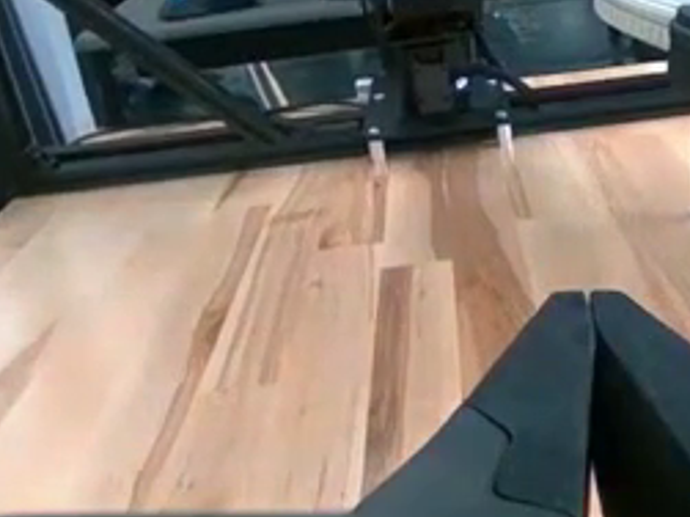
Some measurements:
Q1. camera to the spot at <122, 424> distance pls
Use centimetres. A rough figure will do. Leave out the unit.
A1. 46

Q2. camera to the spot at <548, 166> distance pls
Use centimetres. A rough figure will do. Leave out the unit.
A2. 68

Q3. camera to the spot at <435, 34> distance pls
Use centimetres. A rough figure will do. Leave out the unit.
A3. 71

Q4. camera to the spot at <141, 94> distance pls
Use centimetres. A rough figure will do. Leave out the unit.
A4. 85

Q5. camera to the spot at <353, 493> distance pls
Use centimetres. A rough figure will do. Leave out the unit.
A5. 38

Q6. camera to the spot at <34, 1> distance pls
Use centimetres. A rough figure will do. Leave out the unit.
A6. 79

